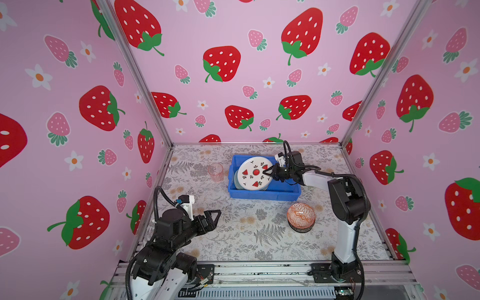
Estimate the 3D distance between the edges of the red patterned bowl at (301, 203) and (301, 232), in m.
0.128
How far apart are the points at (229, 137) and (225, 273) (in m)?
0.796
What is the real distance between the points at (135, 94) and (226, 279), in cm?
96.1
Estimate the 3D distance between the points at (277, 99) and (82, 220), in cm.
100.2
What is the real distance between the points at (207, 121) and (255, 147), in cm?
35.1
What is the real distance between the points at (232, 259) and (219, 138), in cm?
75.4
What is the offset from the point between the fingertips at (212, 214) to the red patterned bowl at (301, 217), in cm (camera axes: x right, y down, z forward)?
38.4, 5.2, 13.0
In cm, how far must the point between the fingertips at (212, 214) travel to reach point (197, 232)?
10.9
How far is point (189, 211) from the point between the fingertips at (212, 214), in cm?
10.9
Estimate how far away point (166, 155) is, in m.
1.246
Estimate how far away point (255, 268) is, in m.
0.777
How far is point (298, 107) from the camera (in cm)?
107.0
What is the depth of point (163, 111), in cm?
108.1
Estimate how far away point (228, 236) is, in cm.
85.7
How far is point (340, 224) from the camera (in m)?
0.600
